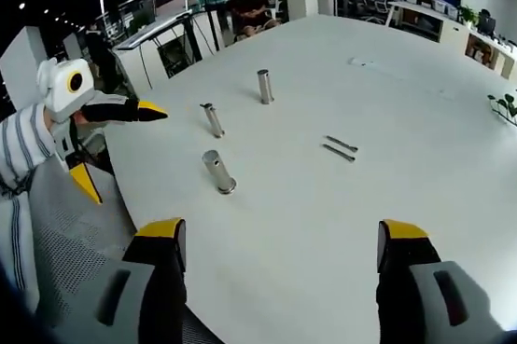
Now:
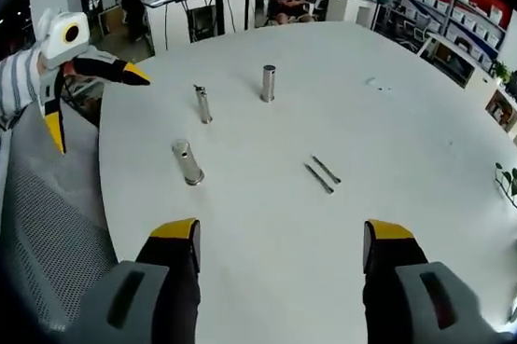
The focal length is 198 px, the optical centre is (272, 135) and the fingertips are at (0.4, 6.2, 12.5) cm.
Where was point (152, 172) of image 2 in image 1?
[184, 194]
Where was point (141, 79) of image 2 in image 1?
[156, 113]
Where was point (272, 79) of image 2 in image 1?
[268, 82]
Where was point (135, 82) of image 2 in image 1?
[151, 117]
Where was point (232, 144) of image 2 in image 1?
[251, 147]
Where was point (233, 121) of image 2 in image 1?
[245, 128]
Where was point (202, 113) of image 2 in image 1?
[214, 128]
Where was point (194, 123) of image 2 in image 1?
[208, 140]
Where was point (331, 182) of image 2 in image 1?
[350, 152]
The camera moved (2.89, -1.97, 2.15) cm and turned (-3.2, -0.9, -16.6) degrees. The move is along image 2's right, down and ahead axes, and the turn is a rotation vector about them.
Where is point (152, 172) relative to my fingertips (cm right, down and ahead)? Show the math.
Same point in image 1: (184, 194)
Lens distortion: too large to triangulate
Depth ≈ 23.3 cm
Right of the camera ≈ -16.5 cm
Down from the camera ≈ 5.0 cm
Offset = (right, down, depth) - fingertips = (-16.5, 5.0, 23.3) - (0.4, 6.2, 12.5) = (-16.9, -1.2, 10.8) cm
Between the fingers? no
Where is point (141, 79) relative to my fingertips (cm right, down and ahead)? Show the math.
Same point in image 1: (156, 113)
Lens distortion: too large to triangulate
Depth ≈ 22.5 cm
Right of the camera ≈ -18.4 cm
Down from the camera ≈ -7.9 cm
Offset = (right, down, depth) - fingertips = (-18.4, -7.9, 22.5) - (0.4, 6.2, 12.5) = (-18.8, -14.1, 10.0) cm
Between the fingers? no
